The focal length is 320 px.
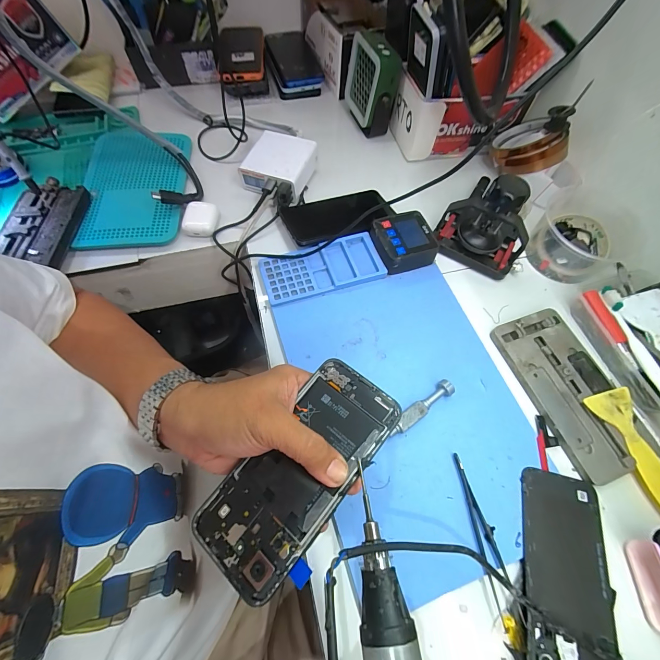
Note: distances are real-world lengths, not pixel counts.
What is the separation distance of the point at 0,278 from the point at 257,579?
29.0 cm

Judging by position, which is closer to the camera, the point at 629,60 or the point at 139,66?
the point at 629,60

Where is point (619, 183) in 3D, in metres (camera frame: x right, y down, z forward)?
(0.368, -0.187, 0.408)

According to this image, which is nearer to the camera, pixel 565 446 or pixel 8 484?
pixel 8 484

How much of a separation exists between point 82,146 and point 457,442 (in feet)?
2.25

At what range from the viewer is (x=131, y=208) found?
1.467ft

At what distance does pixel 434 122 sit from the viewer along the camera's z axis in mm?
469

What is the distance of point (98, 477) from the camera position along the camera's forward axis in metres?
0.24

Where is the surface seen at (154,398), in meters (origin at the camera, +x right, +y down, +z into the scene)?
(-0.135, 0.053, 0.247)

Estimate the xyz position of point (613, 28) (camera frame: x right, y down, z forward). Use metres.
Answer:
(0.351, -0.374, 0.396)

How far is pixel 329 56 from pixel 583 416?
67.5cm

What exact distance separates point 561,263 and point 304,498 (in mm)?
441

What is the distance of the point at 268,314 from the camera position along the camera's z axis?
0.39 m

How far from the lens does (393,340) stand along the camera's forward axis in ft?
1.22

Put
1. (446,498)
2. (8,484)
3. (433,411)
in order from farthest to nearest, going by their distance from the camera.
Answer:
(433,411), (446,498), (8,484)

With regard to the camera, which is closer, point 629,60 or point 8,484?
point 8,484

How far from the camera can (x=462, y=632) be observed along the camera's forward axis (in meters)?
0.27

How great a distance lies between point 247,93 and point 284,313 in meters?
0.46

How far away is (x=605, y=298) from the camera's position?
378 mm

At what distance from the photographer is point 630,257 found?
0.40 meters

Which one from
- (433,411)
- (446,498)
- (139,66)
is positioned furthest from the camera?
(139,66)

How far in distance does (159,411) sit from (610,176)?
582 mm

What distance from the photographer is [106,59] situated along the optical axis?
0.59 meters
